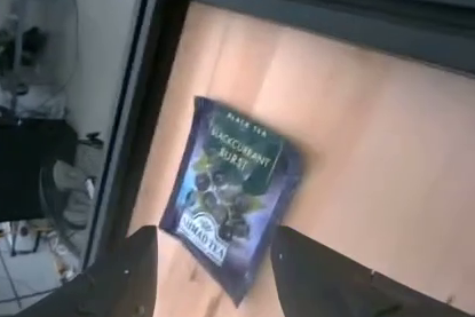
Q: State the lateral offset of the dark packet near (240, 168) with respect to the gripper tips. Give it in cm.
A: 1.4 cm right.
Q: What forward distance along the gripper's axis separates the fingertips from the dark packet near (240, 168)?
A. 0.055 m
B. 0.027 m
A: A.
